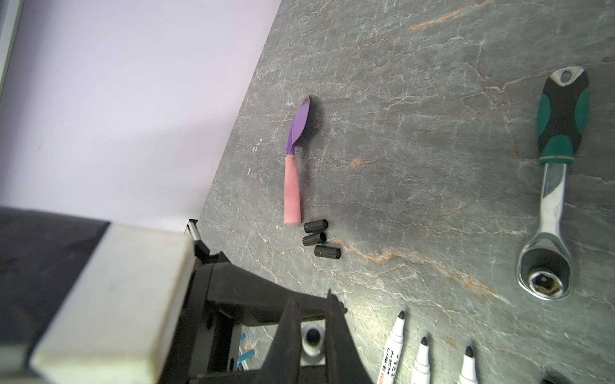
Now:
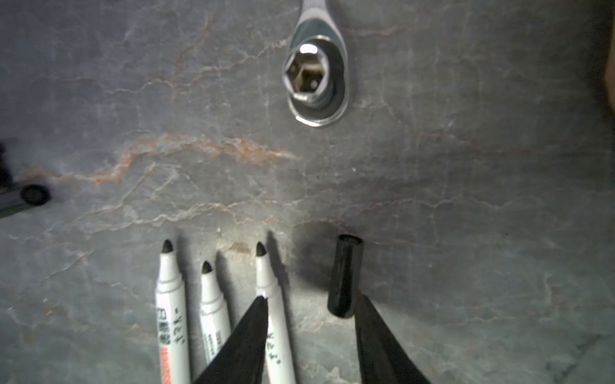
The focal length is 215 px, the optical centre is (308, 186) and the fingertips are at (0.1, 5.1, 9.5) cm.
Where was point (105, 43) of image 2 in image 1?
[396, 198]
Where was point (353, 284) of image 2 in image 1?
out of view
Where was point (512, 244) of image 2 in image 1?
out of view
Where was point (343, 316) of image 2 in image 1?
out of view
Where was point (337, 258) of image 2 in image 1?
out of view
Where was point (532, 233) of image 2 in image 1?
out of view
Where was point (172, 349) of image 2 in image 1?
[388, 377]
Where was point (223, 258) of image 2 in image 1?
[433, 340]
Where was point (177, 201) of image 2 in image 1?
[411, 290]
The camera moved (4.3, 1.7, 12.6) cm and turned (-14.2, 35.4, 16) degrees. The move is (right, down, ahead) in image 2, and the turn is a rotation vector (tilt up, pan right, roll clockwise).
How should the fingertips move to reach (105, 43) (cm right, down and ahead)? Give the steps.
Same point in image 1: (396, 198)
Lens distortion: small
With the camera's turn undone = (396, 198) rotated by (14.2, -35.4, -16) degrees = (251, 138)
Parallax in x = 251 - 105 = 146 px
Pixels from centre = 251 - 308 = -57 px
Depth = (focal length * move right - pixels from centre * move ahead) / parallax = (215 * 4.3 - (-57) * 12.6) / 146 = (924.5 - (-718.2)) / 146 = 1642.7 / 146 = 11.3 cm
Right of the camera ~ -10.7 cm
Down from the camera ~ -7.1 cm
Offset = (right, down, depth) - fingertips = (-10.7, -7.1, 11.3) - (0.1, 5.1, 9.5) = (-10.8, -12.2, 1.8) cm
Is that point where the fingertips would close? no
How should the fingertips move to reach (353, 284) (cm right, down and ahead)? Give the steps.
Same point in image 1: out of view, so can't triangulate
Depth ~ 10.3 cm
Right of the camera ~ 2.1 cm
Down from the camera ~ 4.3 cm
Offset = (right, down, depth) - fingertips = (2.1, 4.3, 10.3) - (0.1, 5.1, 9.5) = (2.0, -0.8, 0.8) cm
Is that point where the fingertips would close? maybe
